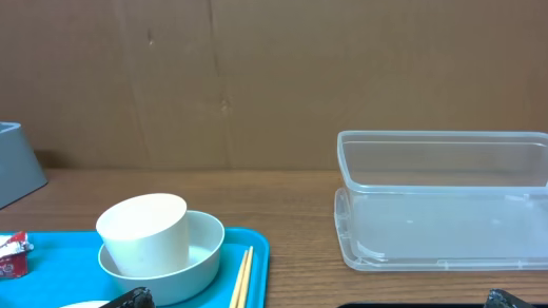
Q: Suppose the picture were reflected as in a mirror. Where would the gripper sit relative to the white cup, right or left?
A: left
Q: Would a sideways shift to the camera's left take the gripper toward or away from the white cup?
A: toward
